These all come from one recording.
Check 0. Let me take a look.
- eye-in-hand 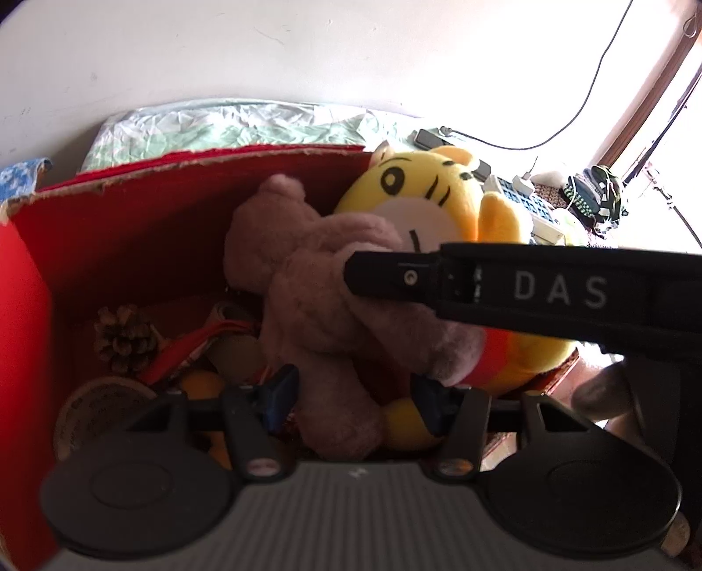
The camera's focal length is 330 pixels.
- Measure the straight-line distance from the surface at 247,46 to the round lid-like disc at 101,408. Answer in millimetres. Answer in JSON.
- {"answer_mm": 508}
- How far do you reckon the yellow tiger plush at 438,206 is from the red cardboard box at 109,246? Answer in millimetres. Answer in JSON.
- {"answer_mm": 196}
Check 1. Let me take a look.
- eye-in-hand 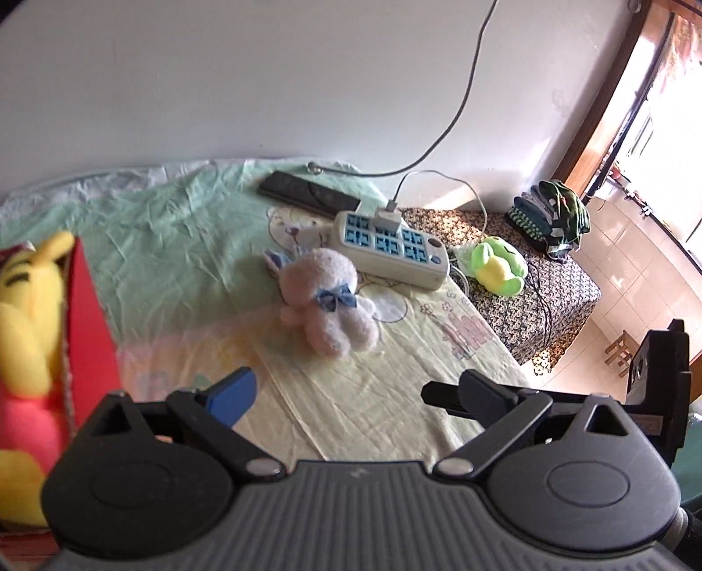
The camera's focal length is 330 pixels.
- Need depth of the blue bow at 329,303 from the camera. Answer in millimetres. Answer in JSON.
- {"answer_mm": 313}
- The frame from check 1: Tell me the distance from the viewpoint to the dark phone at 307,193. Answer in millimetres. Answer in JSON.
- {"answer_mm": 512}
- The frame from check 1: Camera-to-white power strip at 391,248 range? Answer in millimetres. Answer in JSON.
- {"answer_mm": 428}
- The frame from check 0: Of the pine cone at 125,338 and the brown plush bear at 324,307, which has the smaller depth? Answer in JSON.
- {"answer": "brown plush bear"}
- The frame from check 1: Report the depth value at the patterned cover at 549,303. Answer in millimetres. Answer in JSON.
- {"answer_mm": 787}
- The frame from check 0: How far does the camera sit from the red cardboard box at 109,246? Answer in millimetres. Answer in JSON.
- {"answer_mm": 154}
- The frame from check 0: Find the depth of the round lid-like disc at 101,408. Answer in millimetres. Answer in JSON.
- {"answer_mm": 126}
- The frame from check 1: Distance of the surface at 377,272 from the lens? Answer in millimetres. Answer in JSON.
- {"answer_mm": 427}
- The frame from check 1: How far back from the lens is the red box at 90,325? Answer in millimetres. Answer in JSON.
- {"answer_mm": 167}
